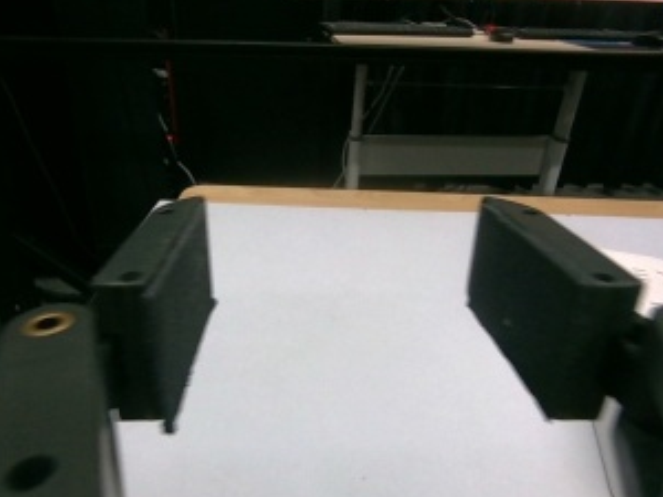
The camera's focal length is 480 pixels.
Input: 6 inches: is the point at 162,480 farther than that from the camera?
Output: yes
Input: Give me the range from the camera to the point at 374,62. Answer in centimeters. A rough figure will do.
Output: roughly 111 centimeters
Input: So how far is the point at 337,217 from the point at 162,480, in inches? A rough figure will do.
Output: roughly 12 inches
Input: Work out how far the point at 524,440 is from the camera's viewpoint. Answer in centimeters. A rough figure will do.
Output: roughly 24 centimeters
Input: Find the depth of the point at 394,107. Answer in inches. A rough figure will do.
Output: roughly 88 inches
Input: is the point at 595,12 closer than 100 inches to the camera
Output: yes
